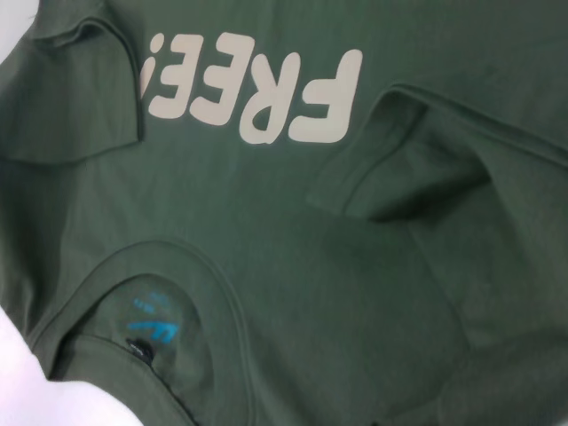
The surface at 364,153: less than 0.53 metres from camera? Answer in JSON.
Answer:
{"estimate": true}
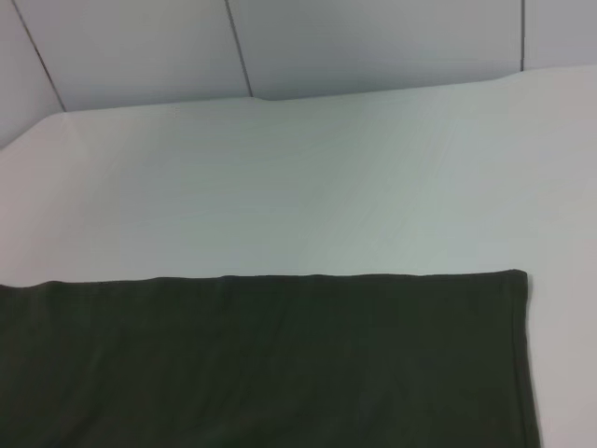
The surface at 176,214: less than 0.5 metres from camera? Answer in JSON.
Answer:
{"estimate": false}
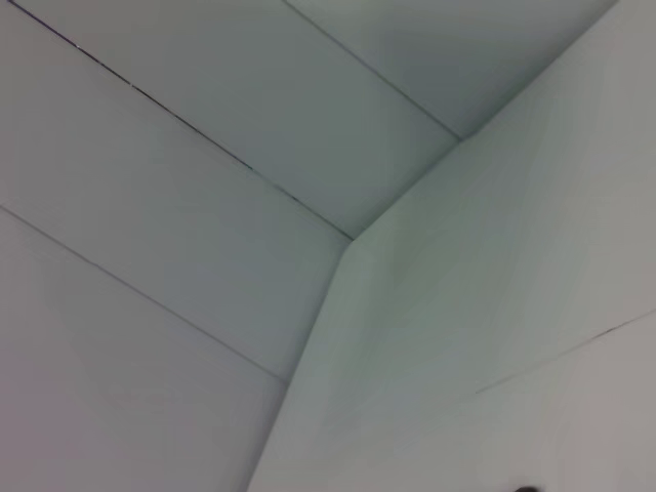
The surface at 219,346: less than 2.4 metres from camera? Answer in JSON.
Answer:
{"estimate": true}
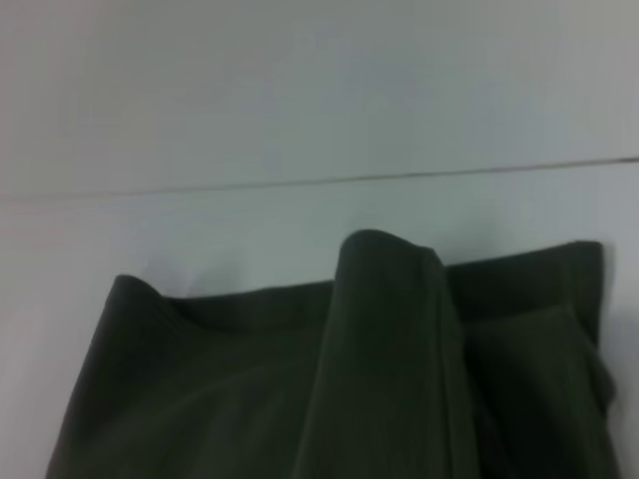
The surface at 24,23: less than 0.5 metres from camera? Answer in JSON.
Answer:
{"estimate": false}
